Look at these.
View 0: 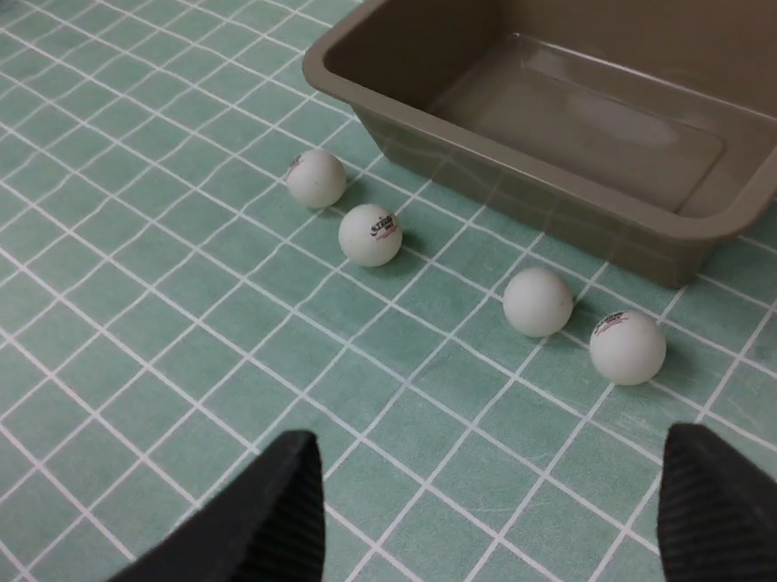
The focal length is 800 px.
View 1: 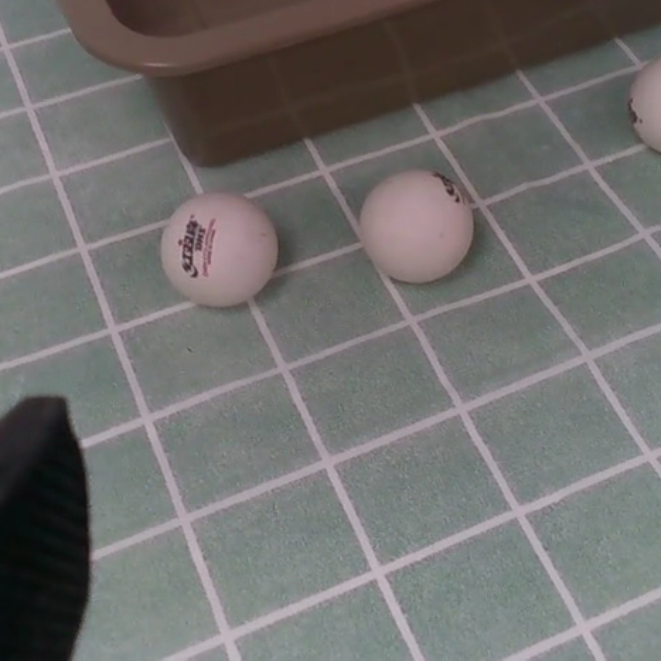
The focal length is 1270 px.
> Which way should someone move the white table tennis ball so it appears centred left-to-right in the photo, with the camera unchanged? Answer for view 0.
left
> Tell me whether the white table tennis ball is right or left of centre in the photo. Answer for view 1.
left
